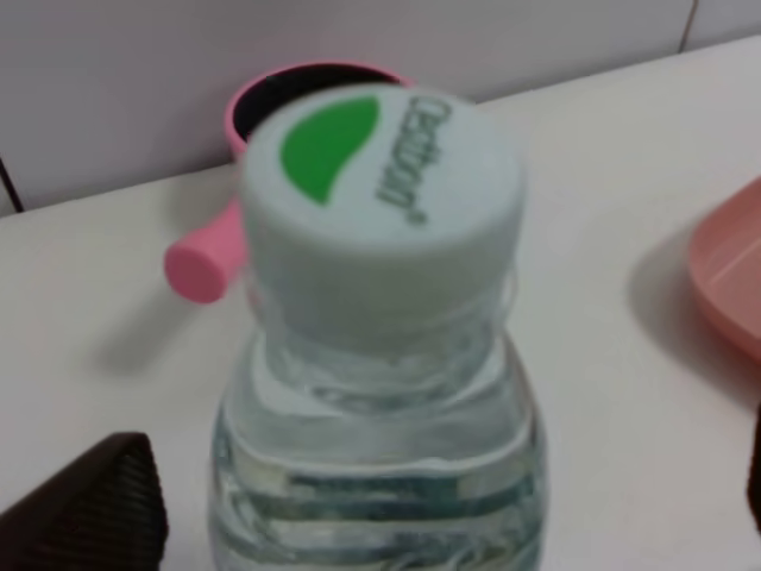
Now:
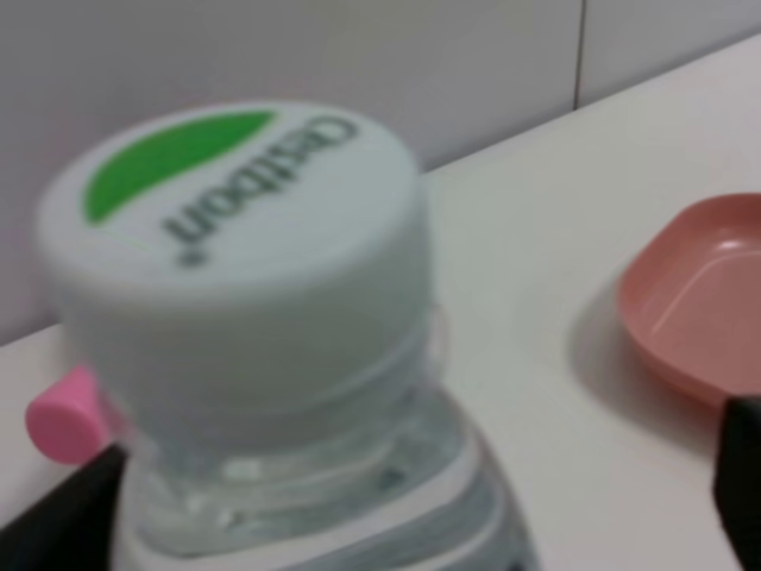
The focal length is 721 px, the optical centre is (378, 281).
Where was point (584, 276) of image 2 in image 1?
[659, 221]
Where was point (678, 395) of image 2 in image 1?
[726, 344]
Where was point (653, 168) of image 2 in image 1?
[748, 124]
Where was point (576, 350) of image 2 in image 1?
[638, 288]
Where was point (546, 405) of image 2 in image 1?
[601, 333]
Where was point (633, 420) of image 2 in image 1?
[679, 359]
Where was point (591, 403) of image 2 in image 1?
[643, 338]
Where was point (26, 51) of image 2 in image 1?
out of view
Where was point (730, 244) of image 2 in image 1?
out of view
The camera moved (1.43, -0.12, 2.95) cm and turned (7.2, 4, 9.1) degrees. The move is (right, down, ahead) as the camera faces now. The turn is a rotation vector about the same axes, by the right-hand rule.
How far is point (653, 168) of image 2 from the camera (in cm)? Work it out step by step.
In image 1: (748, 124)
Lens distortion: small
Without the rotation = (748, 124) rotated by (-7.2, -4, -9.1) degrees = (658, 171)
Disparity in x = 658 - 653 = 5 px, too small to triangulate
Depth by eye ≈ 50.1 cm
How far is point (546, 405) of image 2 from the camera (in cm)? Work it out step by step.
In image 1: (601, 333)
Lens distortion: small
Without the rotation = (601, 333) rotated by (-7.2, -4, -9.1) degrees = (562, 391)
Disparity in x = 562 - 546 = 16 px
Pixels from centre = 562 - 378 = 184 px
Depth = (focal length · move right - pixels from centre · move ahead) / disparity = (721 · 1.43 - 184 · 2.95) / 16 = (1031.03 - 542.8) / 16 = 488.23 / 16 = 30.5 cm
